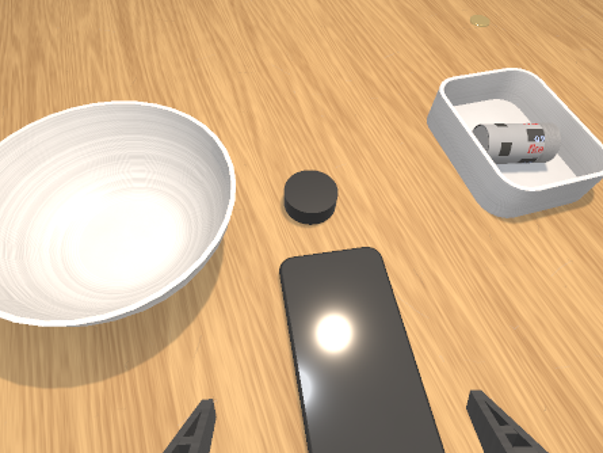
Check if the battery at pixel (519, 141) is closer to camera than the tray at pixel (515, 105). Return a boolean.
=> True
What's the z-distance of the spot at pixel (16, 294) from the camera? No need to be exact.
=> 22 cm.
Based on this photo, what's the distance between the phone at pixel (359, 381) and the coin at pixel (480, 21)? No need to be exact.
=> 45 cm.
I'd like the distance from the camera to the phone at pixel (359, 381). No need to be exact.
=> 22 cm.
